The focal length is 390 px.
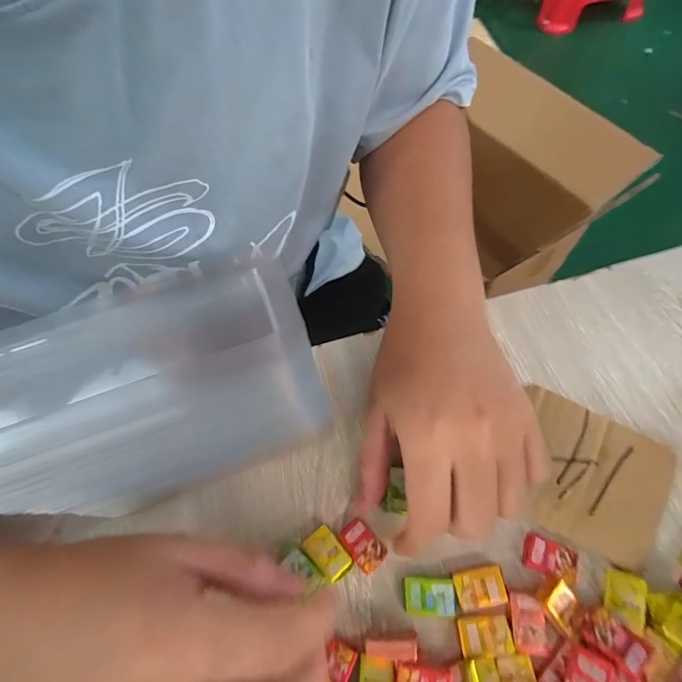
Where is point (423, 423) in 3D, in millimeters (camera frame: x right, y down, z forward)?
(40, 40, 187)

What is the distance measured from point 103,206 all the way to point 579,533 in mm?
327

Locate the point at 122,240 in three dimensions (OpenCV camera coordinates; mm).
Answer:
(-134, -61, 236)

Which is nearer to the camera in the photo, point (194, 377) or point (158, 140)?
point (158, 140)

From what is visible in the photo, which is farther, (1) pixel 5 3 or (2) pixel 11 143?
(2) pixel 11 143

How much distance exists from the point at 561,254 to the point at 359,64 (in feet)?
2.310

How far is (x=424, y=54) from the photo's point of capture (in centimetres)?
27.4

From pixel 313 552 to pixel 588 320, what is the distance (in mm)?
244

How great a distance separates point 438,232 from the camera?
0.862 feet

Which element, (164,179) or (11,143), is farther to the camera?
(164,179)

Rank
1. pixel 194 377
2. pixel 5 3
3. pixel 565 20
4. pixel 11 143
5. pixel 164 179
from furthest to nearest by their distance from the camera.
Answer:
pixel 565 20
pixel 194 377
pixel 164 179
pixel 11 143
pixel 5 3

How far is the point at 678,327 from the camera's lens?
0.274 meters

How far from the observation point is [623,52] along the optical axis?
1.600 metres

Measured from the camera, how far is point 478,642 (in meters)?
0.195

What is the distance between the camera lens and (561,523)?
220mm

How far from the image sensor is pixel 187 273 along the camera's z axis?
11.39 inches

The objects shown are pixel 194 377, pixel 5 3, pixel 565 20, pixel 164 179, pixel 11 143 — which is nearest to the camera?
pixel 5 3

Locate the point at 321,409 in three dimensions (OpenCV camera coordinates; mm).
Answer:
(-13, 46, 260)

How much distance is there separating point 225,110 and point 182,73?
0.085 ft

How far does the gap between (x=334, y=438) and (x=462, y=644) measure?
0.407 ft

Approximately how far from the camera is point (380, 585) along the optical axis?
214 mm

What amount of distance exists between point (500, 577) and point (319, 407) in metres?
0.140

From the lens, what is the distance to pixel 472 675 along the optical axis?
7.33 inches
